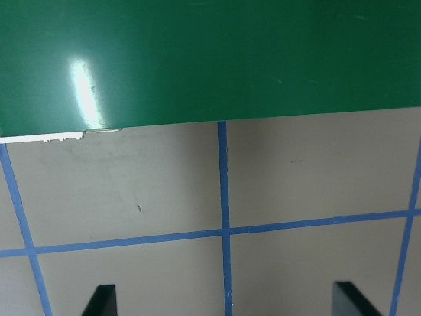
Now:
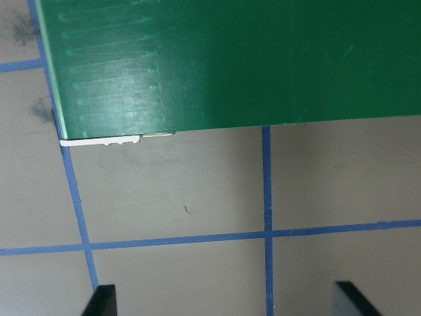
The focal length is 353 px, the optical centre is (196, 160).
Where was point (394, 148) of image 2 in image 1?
[350, 143]
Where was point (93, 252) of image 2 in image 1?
[38, 256]
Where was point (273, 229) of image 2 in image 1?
[231, 226]
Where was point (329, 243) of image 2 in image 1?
[286, 239]
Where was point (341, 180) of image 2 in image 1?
[298, 175]
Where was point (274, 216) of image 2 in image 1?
[231, 214]
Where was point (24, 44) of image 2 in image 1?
out of view
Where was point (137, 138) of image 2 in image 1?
[79, 134]
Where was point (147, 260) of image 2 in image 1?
[99, 263]
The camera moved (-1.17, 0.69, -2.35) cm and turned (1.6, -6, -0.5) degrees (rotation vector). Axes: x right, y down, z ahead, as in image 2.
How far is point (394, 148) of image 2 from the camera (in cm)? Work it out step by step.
In image 1: (350, 143)
Lens distortion: small
Corrected for the turn = (350, 143) rotated by (-1.6, 6, 0.5) degrees = (396, 154)
Disparity in y = 154 - 148 = 6 px, too small to triangulate
Estimated depth ≈ 41.7 cm
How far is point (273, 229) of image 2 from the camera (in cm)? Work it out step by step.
In image 1: (231, 226)
Lens distortion: small
Corrected for the turn = (231, 226) rotated by (-1.6, 6, 0.5) degrees = (269, 238)
Disparity in y = 238 - 229 = 9 px, too small to triangulate
Estimated depth ≈ 45.6 cm
